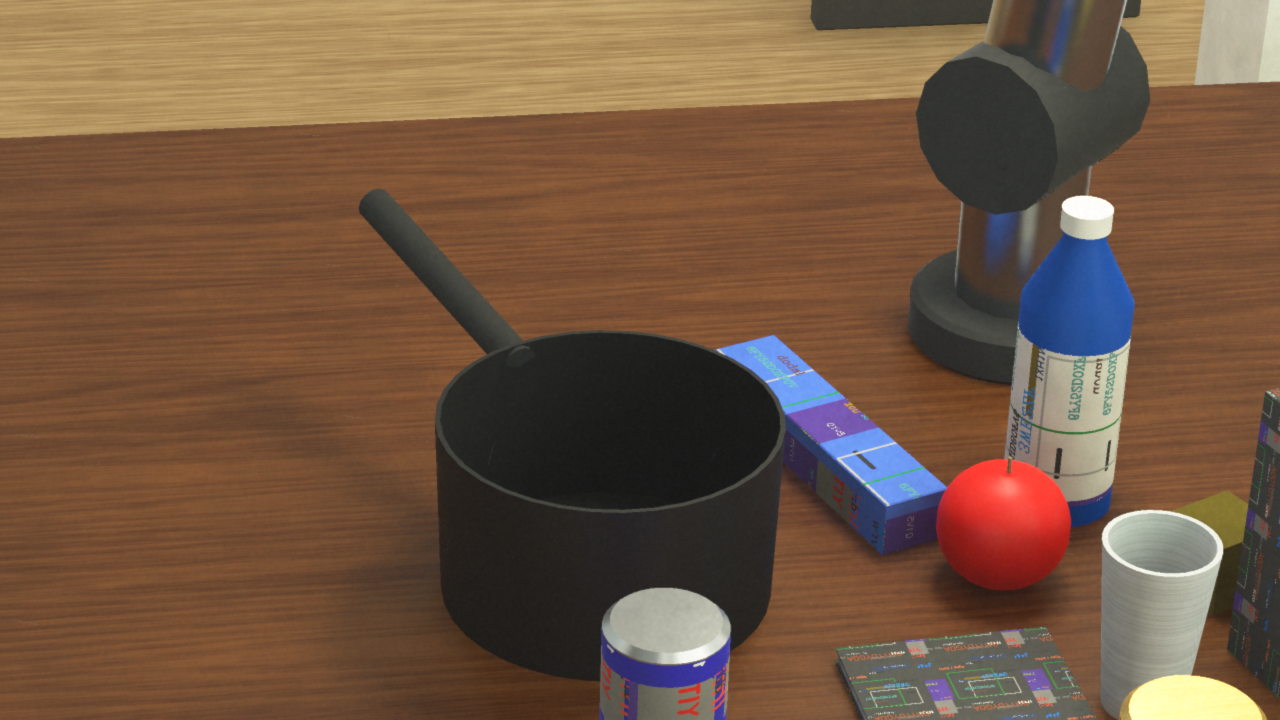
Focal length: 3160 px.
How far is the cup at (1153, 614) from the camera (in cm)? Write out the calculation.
Real size ~ 5.7 cm
Edges: (1101, 614), (1206, 616)
Size in the image = sqrt((1206 - 1101)**2 + (616 - 614)**2) = 105 px
Depth = focal length * real size / size in the image = 3160 * 5.7 / 105 = 171.5 cm
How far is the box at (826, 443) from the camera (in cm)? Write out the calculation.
Real size ~ 5.5 cm
Edges: (797, 475), (858, 410)
Size in the image = sqrt((858 - 797)**2 + (475 - 410)**2) = 89 px
Depth = focal length * real size / size in the image = 3160 * 5.5 / 89 = 195.3 cm
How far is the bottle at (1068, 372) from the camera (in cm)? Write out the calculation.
Real size ~ 17.8 cm
Edges: (1056, 483), (1089, 196)
Size in the image = sqrt((1089 - 1056)**2 + (483 - 196)**2) = 289 px
Depth = focal length * real size / size in the image = 3160 * 17.8 / 289 = 194.6 cm
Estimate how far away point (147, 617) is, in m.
1.81
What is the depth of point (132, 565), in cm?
186.0
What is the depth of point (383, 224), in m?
1.95
